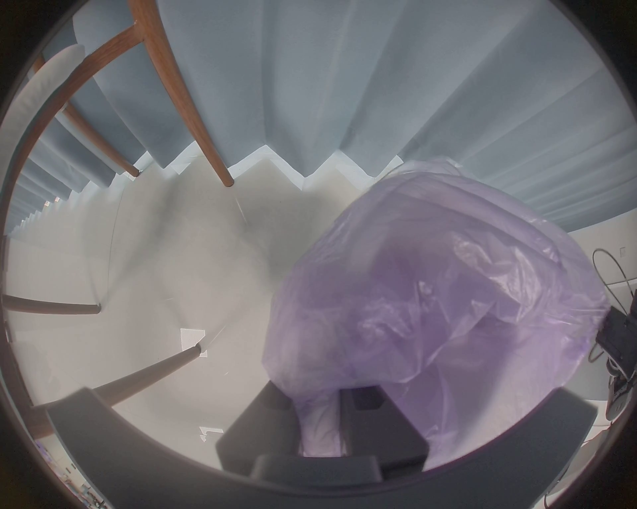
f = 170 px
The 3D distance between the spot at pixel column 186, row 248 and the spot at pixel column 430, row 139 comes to 68.0 centimeters.
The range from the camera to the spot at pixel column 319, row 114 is 22.6 centimeters.
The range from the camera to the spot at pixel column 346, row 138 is 38.3 centimeters.
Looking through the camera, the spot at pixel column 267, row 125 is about 33.0 centimeters away.
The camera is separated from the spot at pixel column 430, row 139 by 34.8 centimeters.
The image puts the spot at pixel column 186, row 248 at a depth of 35.4 centimeters.
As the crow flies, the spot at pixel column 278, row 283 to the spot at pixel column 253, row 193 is 23.4 centimeters.
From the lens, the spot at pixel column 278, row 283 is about 38.6 centimeters away.
